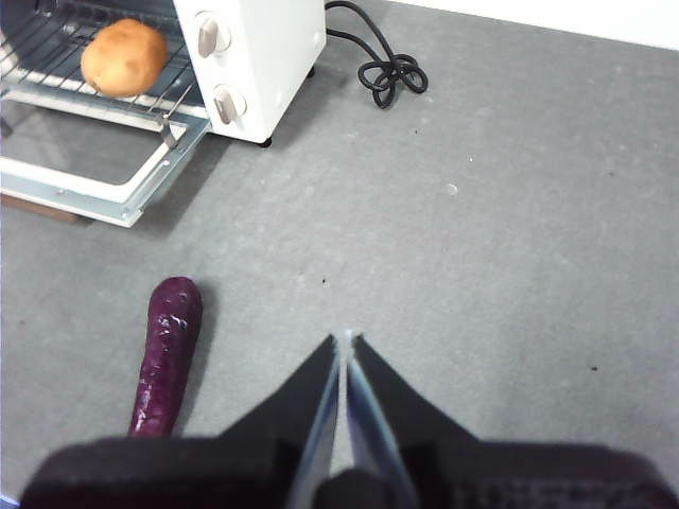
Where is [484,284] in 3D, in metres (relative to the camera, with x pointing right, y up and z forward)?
(0.128, -0.030, 0.452)

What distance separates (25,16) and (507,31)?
0.632m

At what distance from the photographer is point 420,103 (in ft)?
1.985

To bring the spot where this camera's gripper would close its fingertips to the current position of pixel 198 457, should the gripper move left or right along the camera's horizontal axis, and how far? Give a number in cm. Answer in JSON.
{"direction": "left", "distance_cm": 1.7}

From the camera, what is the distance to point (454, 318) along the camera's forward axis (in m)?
0.431

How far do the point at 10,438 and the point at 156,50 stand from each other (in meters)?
0.369

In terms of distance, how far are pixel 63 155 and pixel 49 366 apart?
271 millimetres

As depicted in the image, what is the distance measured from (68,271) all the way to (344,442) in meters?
0.312

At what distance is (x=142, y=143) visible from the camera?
1.875 ft

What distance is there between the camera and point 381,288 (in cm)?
45.1

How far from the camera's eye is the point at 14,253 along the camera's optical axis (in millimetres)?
481

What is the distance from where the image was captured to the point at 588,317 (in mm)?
431

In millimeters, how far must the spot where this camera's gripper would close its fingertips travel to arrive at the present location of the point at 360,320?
301

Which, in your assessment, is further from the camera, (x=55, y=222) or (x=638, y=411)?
(x=55, y=222)

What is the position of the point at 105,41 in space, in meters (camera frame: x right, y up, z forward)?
(-0.227, 0.198, 0.450)

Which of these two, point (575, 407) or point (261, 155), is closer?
point (575, 407)

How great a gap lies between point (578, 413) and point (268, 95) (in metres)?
0.415

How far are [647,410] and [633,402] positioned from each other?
0.011 metres

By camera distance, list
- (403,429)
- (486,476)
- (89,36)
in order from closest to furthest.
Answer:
(486,476) < (403,429) < (89,36)

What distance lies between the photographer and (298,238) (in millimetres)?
487

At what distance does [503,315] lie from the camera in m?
0.433

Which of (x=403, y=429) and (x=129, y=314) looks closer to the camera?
(x=403, y=429)

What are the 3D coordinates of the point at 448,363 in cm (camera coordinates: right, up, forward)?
(8.5, -9.4, 40.8)

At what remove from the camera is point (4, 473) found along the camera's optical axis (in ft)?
1.190

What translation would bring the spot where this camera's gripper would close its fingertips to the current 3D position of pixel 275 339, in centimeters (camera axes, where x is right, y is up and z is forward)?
(-6.4, -5.1, 28.9)

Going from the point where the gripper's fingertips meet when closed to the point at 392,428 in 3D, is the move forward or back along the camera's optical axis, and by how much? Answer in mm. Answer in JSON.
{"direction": "back", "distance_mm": 52}

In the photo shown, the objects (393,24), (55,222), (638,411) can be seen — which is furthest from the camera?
(393,24)
